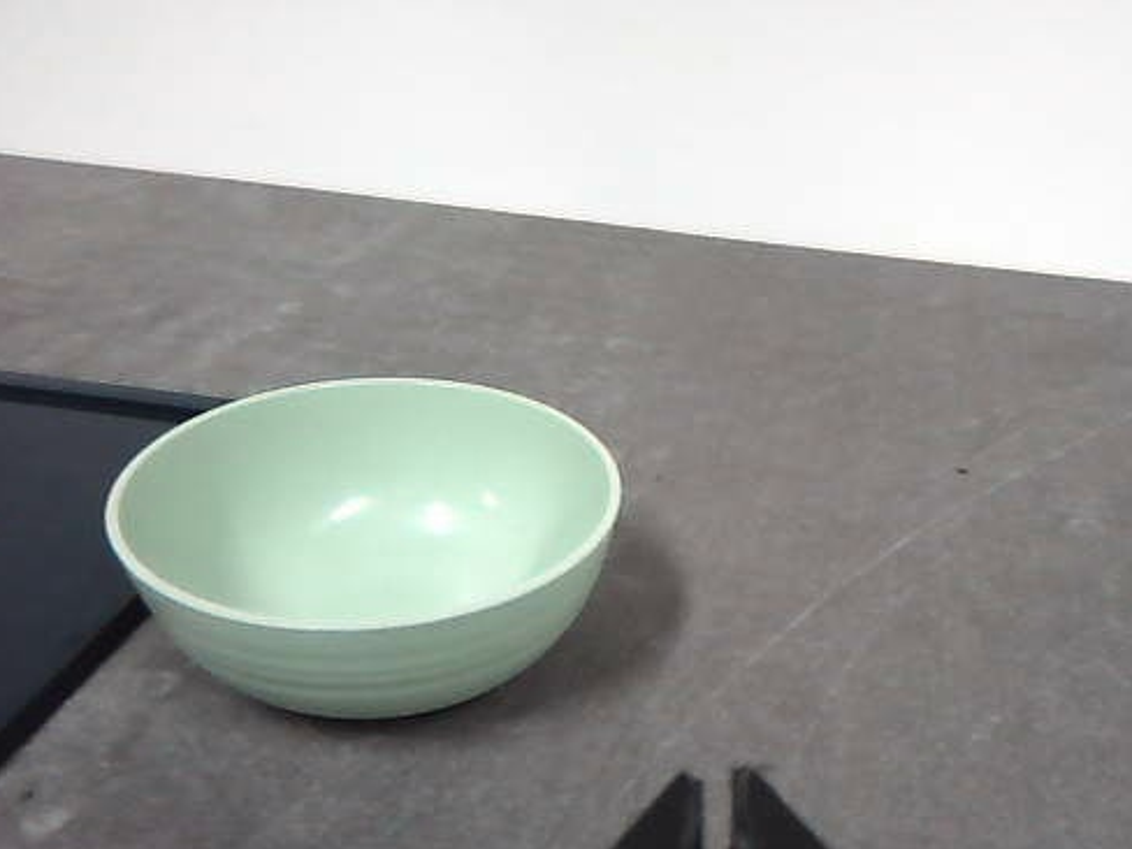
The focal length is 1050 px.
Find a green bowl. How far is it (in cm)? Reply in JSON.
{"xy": [365, 541], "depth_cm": 35.8}
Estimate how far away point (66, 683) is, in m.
0.293
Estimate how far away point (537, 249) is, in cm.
64.7
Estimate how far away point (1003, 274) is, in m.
0.686
